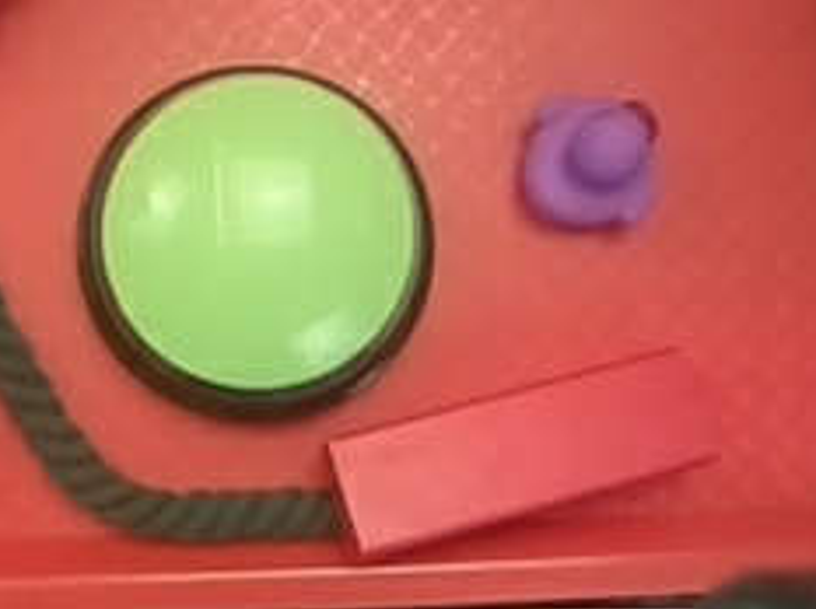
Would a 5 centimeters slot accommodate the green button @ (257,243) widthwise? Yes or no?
No.
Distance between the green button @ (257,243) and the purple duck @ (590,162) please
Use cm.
8.1 centimeters.
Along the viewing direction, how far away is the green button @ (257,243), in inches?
10.3 inches.
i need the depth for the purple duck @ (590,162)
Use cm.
27.1 centimeters.
